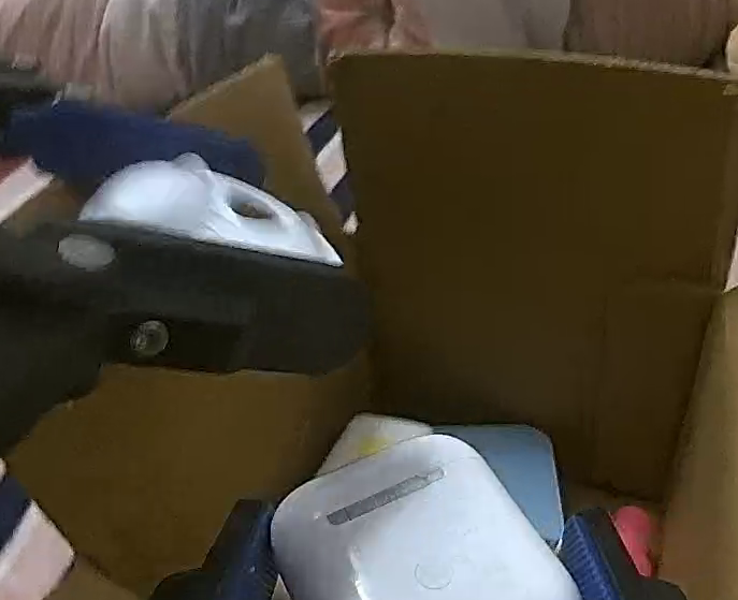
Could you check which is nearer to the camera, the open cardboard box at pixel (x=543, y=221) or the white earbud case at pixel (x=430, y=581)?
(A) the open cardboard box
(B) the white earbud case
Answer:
(B)
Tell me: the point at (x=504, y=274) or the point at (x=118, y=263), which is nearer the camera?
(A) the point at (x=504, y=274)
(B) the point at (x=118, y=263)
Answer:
(B)
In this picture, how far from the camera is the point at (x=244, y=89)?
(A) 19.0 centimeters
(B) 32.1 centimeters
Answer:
(A)
